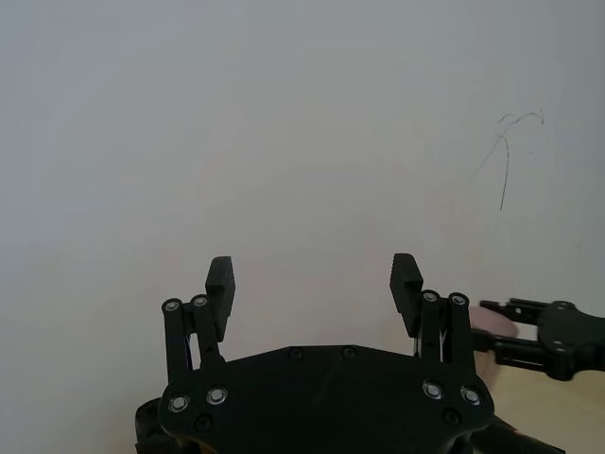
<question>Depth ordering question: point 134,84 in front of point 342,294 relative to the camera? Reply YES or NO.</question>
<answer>YES</answer>
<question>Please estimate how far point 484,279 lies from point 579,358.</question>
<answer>28.2 centimeters</answer>
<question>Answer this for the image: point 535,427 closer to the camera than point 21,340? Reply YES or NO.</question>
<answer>NO</answer>
